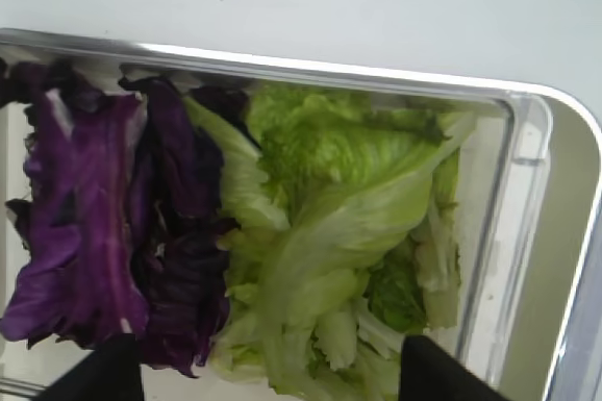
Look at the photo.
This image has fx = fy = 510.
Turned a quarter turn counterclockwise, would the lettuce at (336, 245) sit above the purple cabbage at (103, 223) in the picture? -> yes
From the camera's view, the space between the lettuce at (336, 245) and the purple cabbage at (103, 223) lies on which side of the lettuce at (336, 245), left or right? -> left
